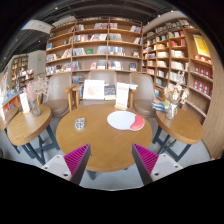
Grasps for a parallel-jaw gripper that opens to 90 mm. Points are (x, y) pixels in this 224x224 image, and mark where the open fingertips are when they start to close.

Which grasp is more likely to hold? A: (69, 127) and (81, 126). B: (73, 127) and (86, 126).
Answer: B

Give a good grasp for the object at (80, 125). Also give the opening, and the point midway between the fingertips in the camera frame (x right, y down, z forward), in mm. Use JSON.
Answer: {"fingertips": [[74, 124], [86, 123]], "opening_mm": 77, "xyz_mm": [-198, 78, 515]}

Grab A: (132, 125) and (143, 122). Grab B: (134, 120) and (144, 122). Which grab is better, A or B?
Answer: B

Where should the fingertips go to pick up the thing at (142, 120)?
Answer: [[133, 121], [145, 124]]

